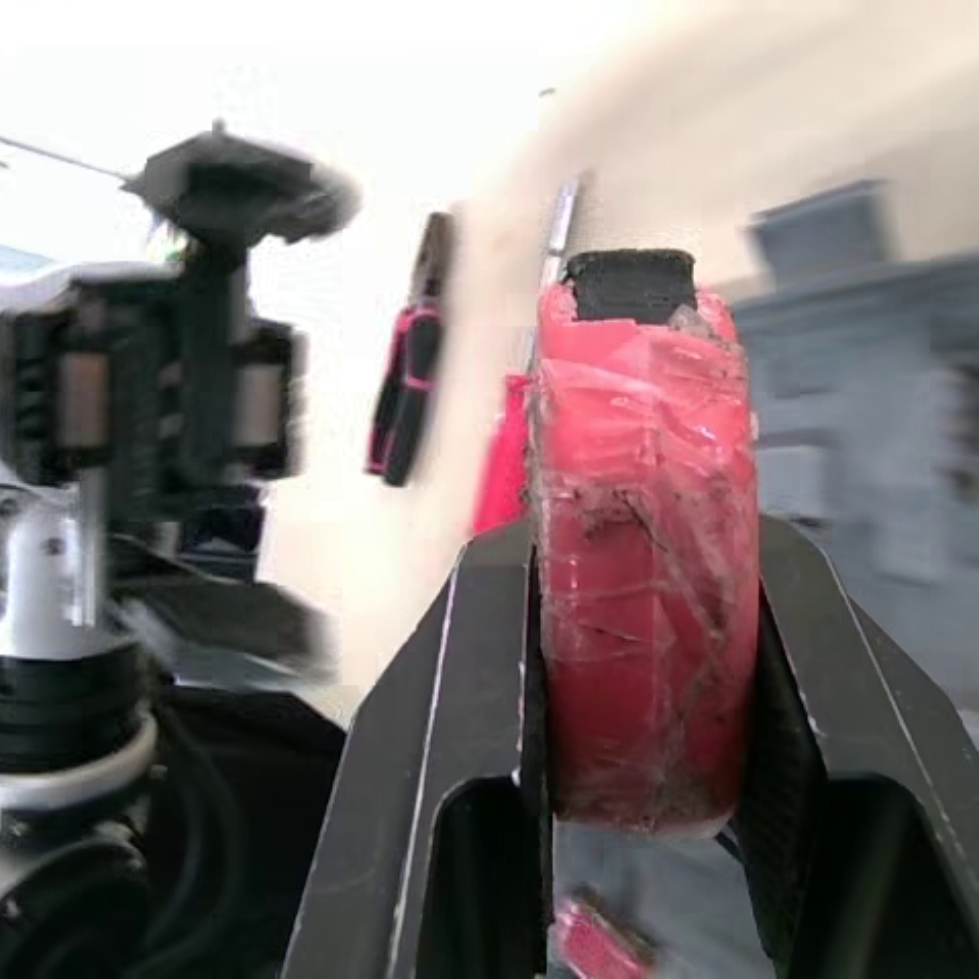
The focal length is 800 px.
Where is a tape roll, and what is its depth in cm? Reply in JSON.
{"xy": [643, 439], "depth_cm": 6.2}
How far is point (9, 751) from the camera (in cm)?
26.3
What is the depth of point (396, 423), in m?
0.434
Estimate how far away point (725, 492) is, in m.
0.062
